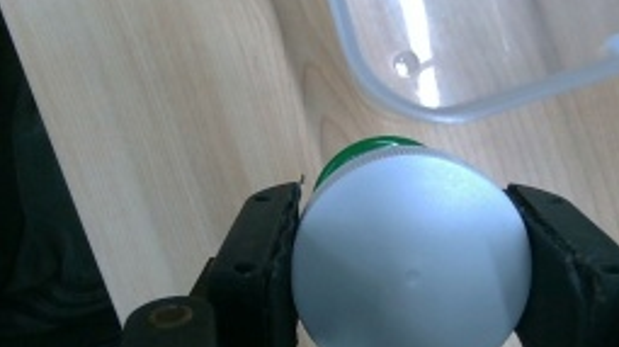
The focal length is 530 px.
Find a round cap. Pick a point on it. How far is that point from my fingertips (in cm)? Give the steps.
Where the fingertips would meet: pixel (397, 222), depth: about 11.2 cm
Round cap: pixel (411, 256), depth: about 8.4 cm
Ahead = object depth - fingertip depth = 8.4 - 11.2 = -2.8 cm
Right of the fingertips: about 0.0 cm
Down from the fingertips: about 0.4 cm
Distance = sqrt(ahead^2 + right^2 + down^2) = sqrt((-2.8)^2 + 0.0^2 + 0.4^2) = 2.8 cm
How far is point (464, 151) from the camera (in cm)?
26.8
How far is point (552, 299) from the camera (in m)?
0.080
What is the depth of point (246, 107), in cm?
26.3
